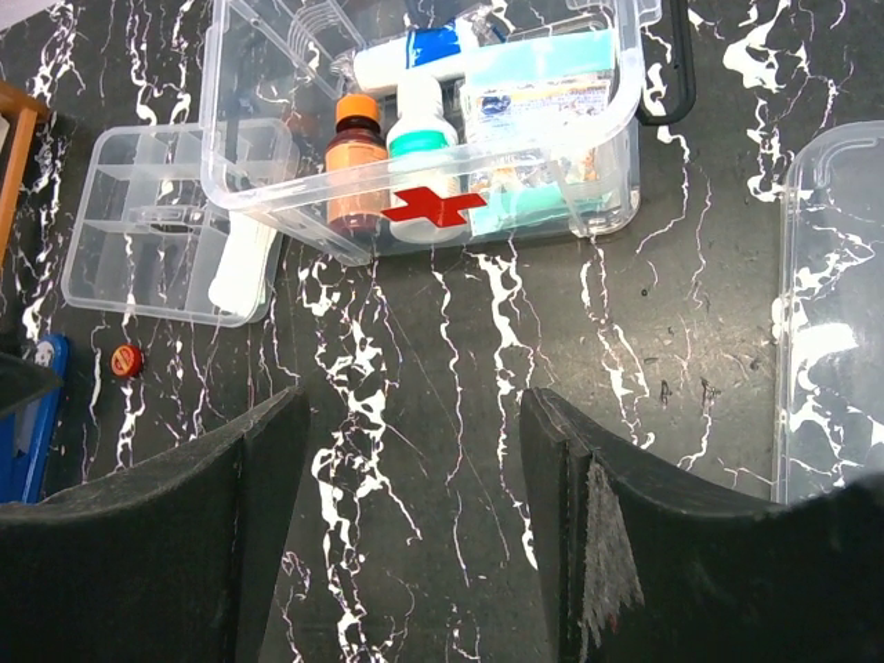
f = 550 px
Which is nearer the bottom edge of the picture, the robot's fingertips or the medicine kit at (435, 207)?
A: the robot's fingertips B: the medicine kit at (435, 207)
A
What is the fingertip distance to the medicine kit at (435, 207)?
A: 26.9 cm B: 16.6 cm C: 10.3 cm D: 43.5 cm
B
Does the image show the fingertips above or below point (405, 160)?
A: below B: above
A
